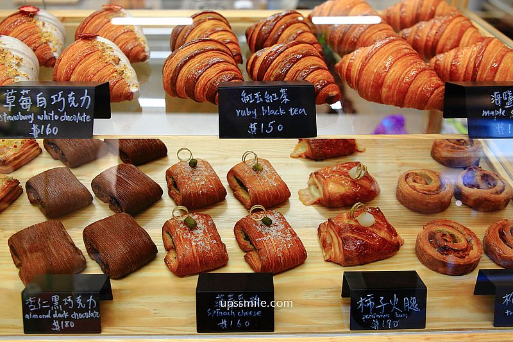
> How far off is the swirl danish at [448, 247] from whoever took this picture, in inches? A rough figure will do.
~42 inches
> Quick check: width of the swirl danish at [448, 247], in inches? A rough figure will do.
~4 inches
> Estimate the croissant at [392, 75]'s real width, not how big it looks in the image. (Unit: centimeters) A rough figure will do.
~9 centimeters
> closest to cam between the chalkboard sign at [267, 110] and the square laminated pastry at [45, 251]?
the chalkboard sign
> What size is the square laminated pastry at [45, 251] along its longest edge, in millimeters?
~102 millimeters
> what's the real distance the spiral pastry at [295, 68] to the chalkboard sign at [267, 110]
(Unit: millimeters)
~140 millimeters
